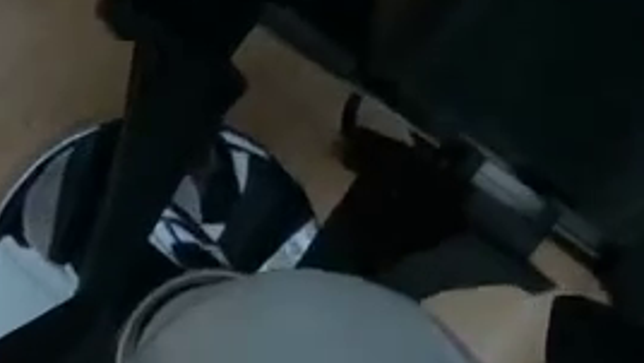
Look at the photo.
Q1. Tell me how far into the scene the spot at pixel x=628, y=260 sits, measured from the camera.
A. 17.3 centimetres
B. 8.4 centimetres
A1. A

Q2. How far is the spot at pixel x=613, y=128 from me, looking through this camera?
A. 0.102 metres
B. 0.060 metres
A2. A

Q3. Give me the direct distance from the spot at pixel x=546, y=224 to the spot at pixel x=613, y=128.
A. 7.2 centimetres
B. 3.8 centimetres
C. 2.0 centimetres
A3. A

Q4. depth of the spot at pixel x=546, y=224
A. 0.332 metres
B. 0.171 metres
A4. B

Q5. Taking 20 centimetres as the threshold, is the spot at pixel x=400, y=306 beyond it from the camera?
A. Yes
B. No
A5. B

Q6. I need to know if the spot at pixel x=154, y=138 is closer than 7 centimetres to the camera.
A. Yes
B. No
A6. B

